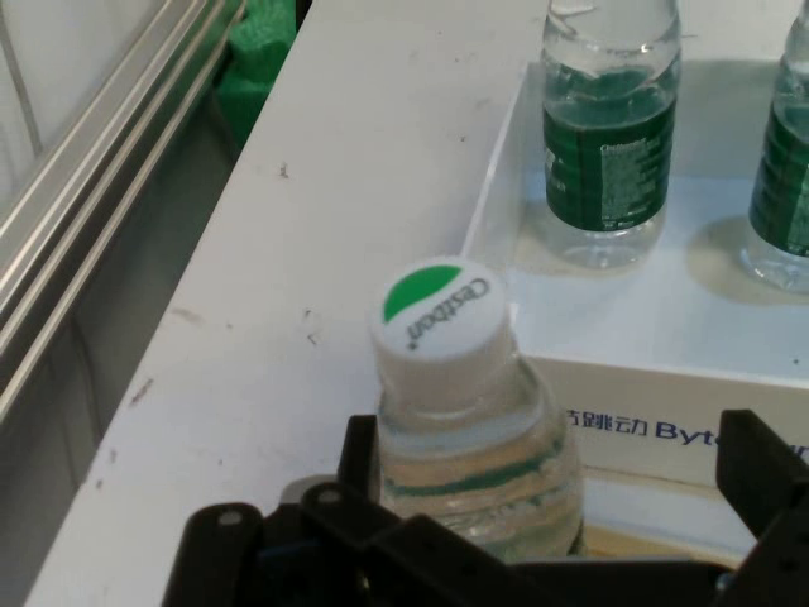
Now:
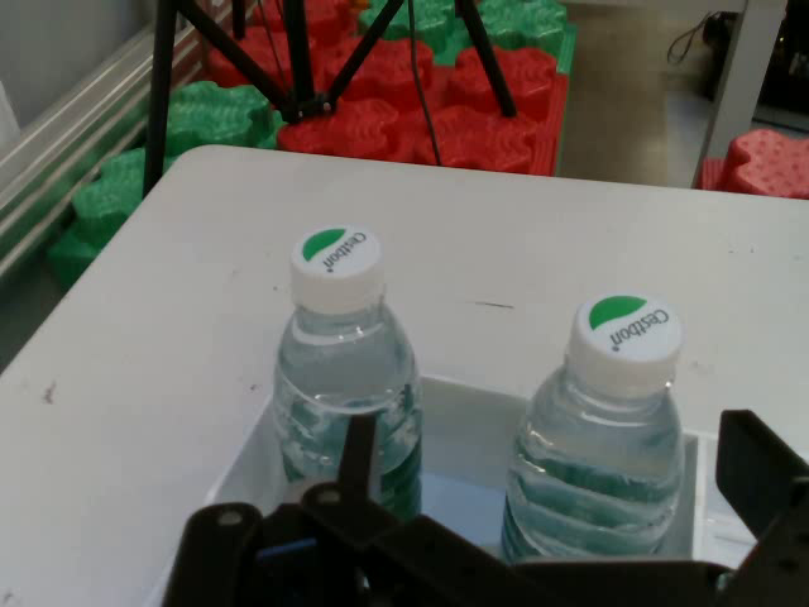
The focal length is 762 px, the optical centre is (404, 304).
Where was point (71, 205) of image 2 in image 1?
[229, 44]
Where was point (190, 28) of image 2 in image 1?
out of view
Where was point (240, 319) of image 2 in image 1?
[431, 90]
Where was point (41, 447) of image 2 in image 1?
[291, 209]
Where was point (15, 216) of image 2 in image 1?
[188, 55]
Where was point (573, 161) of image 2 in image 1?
out of view
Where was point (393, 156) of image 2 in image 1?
out of view
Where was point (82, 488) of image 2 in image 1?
[339, 233]
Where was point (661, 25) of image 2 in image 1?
out of view
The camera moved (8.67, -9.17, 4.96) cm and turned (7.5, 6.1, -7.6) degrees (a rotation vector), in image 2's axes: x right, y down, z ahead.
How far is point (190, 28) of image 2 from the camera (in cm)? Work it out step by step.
Match in image 1: out of view, so can't triangulate
Depth ≈ 94.0 cm
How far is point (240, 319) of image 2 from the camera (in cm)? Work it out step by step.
Match in image 1: (431, 90)
Lens distortion: small
With the camera's turn undone = (431, 90) rotated by (-7.5, -6.1, 7.6) degrees = (371, 194)
Shift in x = 371 − 240 = 131 px
Pixels from centre = 371 − 404 = -33 px
Depth = (focal length × move right − pixels from centre × move ahead) / shift = (762 × 8.67 − (-33) × 4.96) / 131 = (6606.54 − (-163.68)) / 131 = 6770.22 / 131 = 51.7 cm
